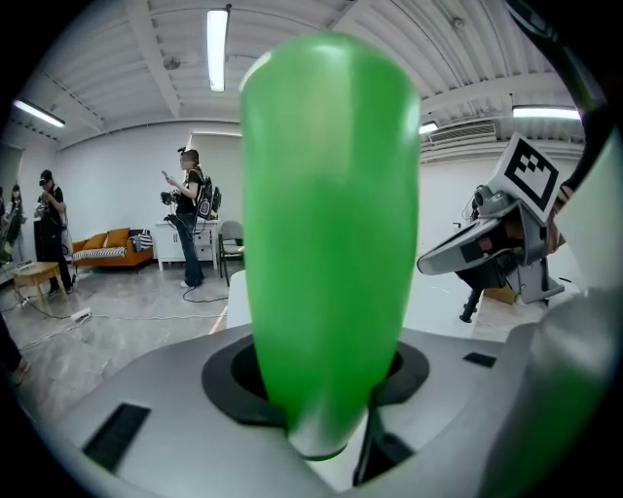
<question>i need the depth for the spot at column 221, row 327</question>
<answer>That's 0.91 meters.</answer>
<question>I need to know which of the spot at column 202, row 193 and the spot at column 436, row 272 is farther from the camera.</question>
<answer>The spot at column 202, row 193 is further.</answer>
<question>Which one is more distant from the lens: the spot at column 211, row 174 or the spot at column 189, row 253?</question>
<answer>Looks like the spot at column 211, row 174.</answer>
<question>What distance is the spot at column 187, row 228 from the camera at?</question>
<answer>It's roughly 1.24 meters from the lens.</answer>
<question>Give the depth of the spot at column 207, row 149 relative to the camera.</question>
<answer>Depth: 2.08 meters.</answer>
